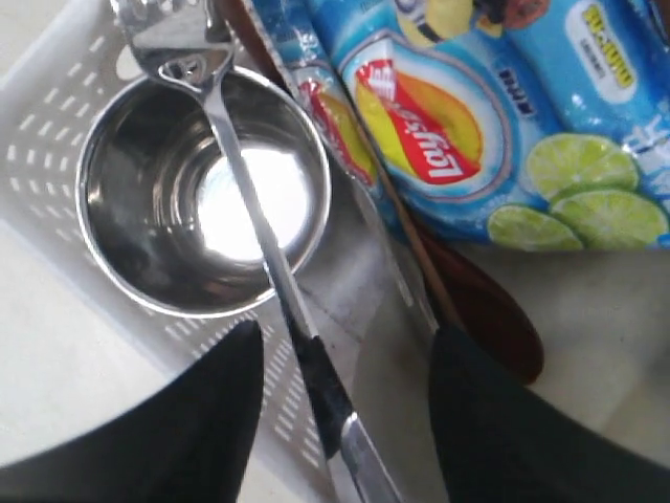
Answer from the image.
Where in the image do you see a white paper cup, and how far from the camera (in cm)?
I don't see any white paper cup in this image.
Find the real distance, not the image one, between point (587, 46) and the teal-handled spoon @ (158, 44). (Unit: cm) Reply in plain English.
The camera can't see the teal-handled spoon from here.
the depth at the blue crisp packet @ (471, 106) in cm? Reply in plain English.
The estimated depth of the blue crisp packet @ (471, 106) from the camera is 12.4 cm.
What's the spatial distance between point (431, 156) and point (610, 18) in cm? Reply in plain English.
In the real scene, point (431, 156) and point (610, 18) are separated by 5.8 cm, point to point.
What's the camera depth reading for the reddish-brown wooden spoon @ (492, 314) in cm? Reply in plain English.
The camera is separated from the reddish-brown wooden spoon @ (492, 314) by 18.7 cm.
